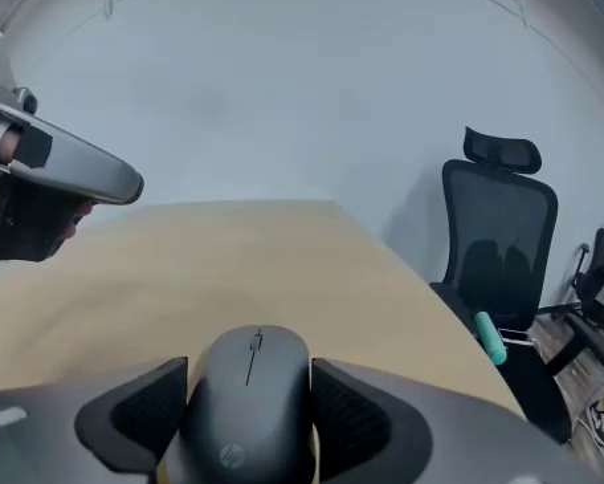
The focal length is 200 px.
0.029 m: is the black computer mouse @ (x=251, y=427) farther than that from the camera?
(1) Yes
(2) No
(1) Yes
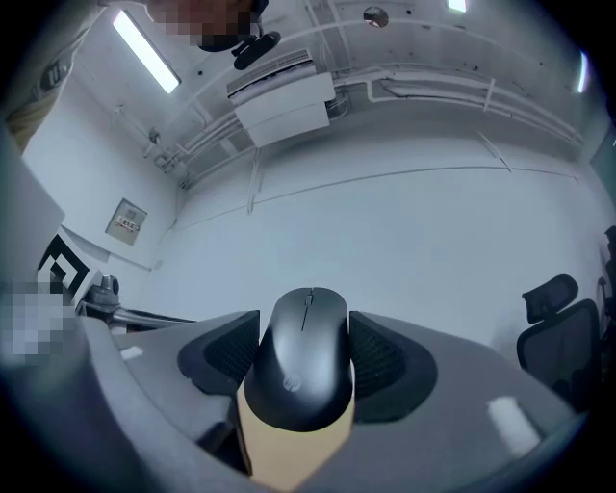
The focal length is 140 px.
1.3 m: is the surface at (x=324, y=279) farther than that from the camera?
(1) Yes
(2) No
(2) No
